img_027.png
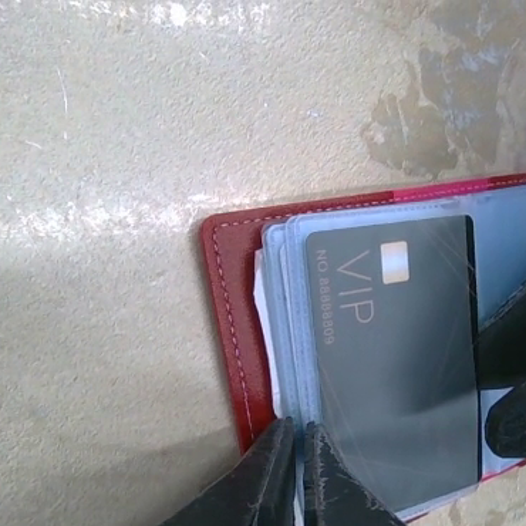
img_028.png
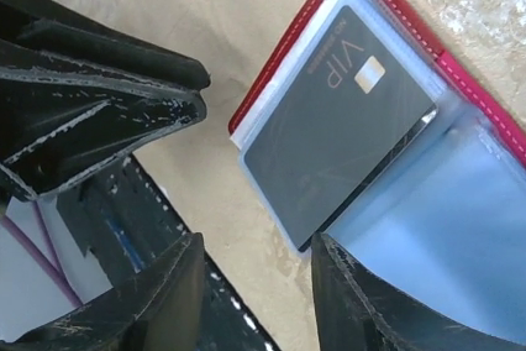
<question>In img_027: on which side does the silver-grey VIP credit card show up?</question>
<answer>right</answer>
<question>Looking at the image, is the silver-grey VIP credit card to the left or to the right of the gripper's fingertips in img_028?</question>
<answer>right</answer>
